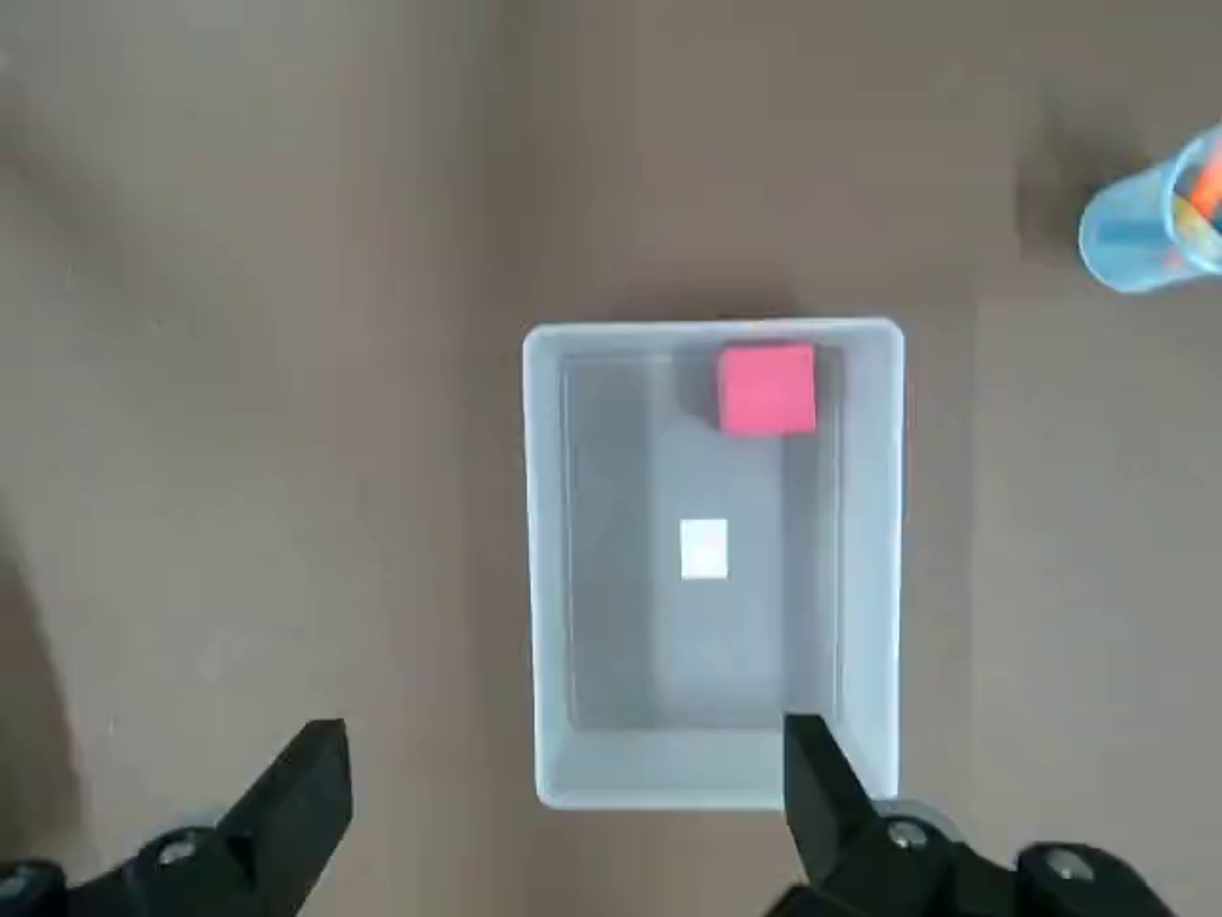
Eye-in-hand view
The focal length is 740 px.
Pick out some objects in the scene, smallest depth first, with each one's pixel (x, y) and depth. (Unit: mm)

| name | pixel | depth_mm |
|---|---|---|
| blue plastic cup | [1140, 232] | 482 |
| pink cube | [764, 390] | 496 |
| white plastic bin | [694, 587] | 578 |

